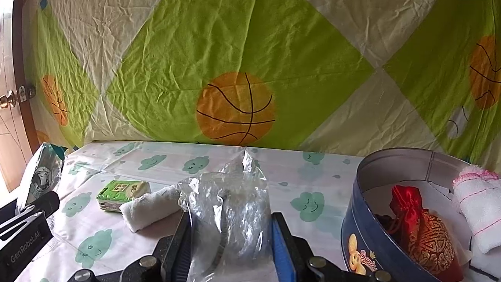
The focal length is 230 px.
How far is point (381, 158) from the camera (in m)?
0.26
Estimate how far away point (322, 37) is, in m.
0.29
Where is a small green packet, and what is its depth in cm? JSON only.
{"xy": [117, 193], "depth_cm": 27.9}
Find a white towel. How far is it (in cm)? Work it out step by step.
Pixel: (149, 208)
Endpoints: (146, 193), (159, 220)
Span in pixels = √((159 − 146)² + (220 − 193)²) = 30 px
True span ≈ 3.5 cm
Distance from the camera = focal length × true span ÷ span in pixels = 230 × 3.5 ÷ 30 = 26.8 cm
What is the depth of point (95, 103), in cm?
47.5
